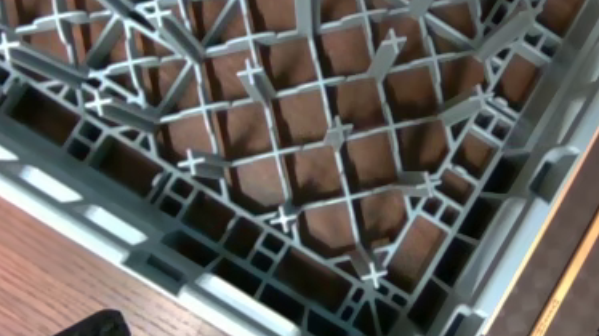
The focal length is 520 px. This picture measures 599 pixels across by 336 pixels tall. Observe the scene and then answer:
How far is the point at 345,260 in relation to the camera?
1.120 ft

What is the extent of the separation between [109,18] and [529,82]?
283 mm

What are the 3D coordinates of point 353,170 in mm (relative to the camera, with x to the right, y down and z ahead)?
(37, 1, 346)

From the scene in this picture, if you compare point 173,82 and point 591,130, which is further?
point 173,82

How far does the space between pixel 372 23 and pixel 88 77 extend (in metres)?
0.186

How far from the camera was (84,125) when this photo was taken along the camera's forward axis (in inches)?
13.60

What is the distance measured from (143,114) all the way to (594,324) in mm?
329

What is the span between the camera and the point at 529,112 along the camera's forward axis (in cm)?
32.5

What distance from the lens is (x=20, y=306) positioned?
35.3cm

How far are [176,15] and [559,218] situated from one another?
29.1 centimetres

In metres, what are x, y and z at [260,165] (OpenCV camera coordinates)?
(-0.024, -0.002, 0.348)

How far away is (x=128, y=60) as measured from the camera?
0.346m

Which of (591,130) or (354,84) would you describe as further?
(354,84)

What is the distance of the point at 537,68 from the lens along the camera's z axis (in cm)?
34.1

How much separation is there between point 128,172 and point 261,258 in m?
0.103

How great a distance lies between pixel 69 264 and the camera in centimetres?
35.3

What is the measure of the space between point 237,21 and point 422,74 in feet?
0.420

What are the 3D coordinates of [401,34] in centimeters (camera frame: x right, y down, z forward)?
(7.0, -9.1, 34.6)

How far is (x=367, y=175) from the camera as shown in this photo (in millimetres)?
345

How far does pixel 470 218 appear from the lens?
1.092 ft

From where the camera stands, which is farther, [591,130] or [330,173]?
[330,173]
